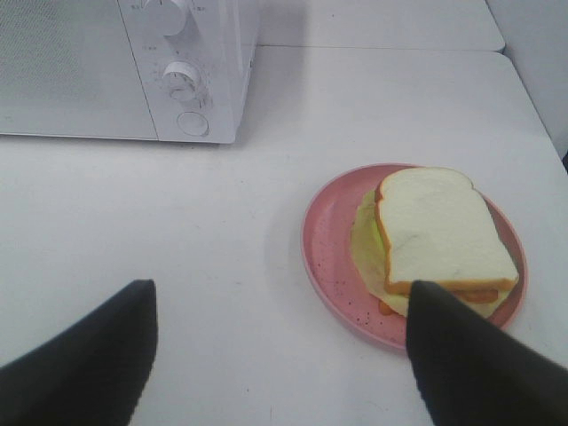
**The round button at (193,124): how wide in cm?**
~3.5 centimeters.

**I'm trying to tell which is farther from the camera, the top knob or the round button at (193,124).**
The round button.

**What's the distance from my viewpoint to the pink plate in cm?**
~42.4 centimeters.

